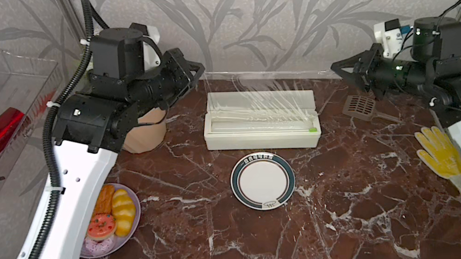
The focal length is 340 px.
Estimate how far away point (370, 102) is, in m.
1.139
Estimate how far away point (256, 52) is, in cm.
118.6
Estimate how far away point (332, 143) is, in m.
1.071
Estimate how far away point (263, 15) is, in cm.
107.1
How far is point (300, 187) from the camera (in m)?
0.969
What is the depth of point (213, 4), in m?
1.040
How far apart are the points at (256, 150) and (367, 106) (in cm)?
40.0
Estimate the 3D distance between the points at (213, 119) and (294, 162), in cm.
27.4
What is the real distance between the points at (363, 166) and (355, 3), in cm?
49.8
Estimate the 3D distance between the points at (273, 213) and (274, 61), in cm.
54.3
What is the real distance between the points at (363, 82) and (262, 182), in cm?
47.2
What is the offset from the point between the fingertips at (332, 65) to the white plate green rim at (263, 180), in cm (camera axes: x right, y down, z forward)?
-12.8, 28.9, 29.4
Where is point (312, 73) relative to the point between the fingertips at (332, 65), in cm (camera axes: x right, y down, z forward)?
-4.2, 1.7, -1.2
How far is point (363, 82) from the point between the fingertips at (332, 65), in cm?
9.4
